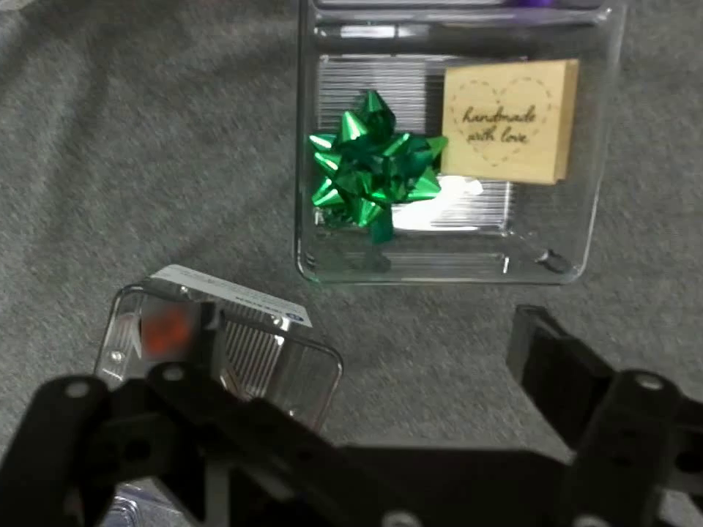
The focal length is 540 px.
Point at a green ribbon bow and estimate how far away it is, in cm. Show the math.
Pixel: (375, 165)
Edge pixels: (321, 133), (422, 200)
Size in pixels = √((422 - 321)² + (200 - 133)²) = 121 px
Physical size ≈ 6.1 cm
Depth = focal length · physical size / size in pixels = 540 · 6.1 / 121 = 27.2 cm
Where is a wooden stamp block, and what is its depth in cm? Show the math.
Pixel: (499, 121)
Edge pixels: (503, 180), (512, 63)
Size in pixels = √((512 - 503)² + (180 - 63)²) = 117 px
Physical size ≈ 5.1 cm
Depth = focal length · physical size / size in pixels = 540 · 5.1 / 117 = 23.5 cm
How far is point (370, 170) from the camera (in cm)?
26.0
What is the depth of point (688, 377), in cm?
31.4
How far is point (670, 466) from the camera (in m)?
0.085
